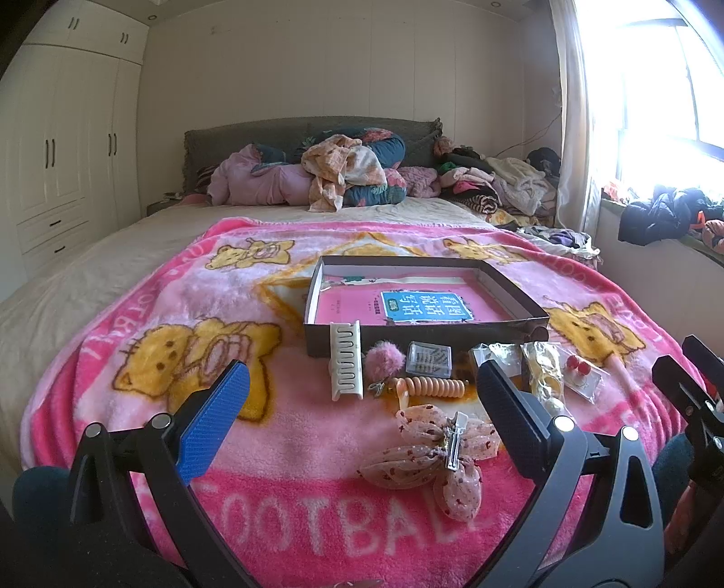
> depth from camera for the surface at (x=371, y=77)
Roughly 190.7 centimeters.
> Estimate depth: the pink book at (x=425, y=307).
Roughly 38.5 centimeters.
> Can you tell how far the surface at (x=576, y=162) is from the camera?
Roughly 133.1 centimeters.
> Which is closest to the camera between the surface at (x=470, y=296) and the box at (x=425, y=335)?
The box at (x=425, y=335).
